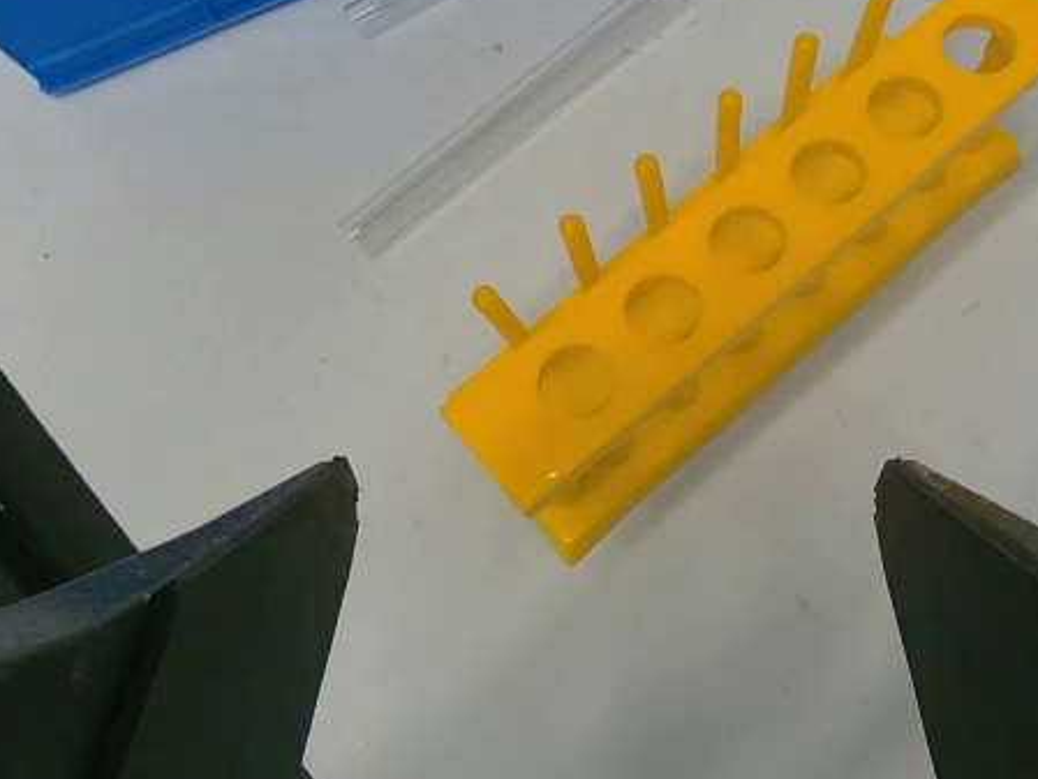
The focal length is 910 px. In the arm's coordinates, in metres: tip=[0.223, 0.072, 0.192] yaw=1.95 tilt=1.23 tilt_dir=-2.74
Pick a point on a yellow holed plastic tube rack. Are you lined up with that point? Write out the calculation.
Yellow holed plastic tube rack: pixel (602, 394)
Going straight down, the gripper lands at: (657, 598)
Offset right in the picture ≈ -0.011 m
Offset up in the picture ≈ 0.046 m
Picture right, in the arm's axes = (cos(yaw), sin(yaw)) = (cos(1.95), sin(1.95)) = (-0.370, 0.929)
Picture up, in the arm's axes = (-sin(yaw), cos(yaw)) = (-0.929, -0.370)
Move = offset right × picture right + offset up × picture up = -0.011 × (-0.370, 0.929) + 0.046 × (-0.929, -0.370) = (-0.039, -0.027) m
New position = tip + move = (0.223, 0.072) + (-0.039, -0.027) = (0.184, 0.045) m
Distance to move = √((-0.039)² + (-0.027)²) = 0.047 m
Lined up (within 0.02 m)? 0.047 ≥ 0.02, so no
